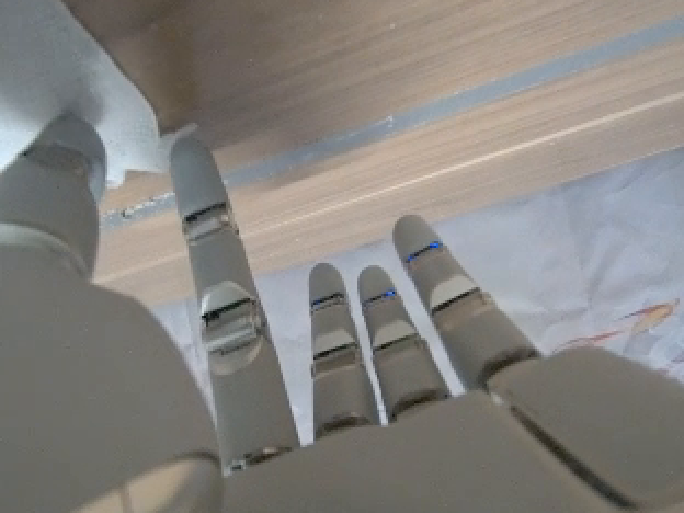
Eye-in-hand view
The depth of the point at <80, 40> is 4 inches.
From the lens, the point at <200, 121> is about 6 inches away.
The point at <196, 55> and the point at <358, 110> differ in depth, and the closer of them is the point at <196, 55>.
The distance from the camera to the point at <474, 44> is 7 inches.
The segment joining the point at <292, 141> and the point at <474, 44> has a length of 3 inches.
